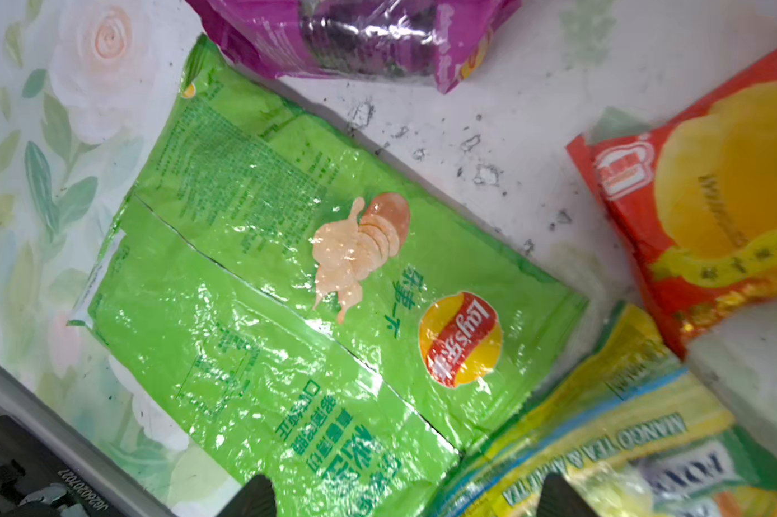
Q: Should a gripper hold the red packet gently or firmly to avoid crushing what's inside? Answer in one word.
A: Gently
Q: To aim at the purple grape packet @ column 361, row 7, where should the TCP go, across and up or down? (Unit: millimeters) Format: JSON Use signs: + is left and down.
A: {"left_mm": 13, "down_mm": -108}
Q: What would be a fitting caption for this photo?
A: Colourful snack packets lie on a pale surface with a floral pattern.
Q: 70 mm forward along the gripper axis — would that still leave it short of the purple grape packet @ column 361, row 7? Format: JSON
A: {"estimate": true}
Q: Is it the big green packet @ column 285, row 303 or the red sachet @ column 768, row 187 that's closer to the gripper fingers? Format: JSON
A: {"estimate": "big green packet"}
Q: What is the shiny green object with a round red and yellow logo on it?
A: A snack bag
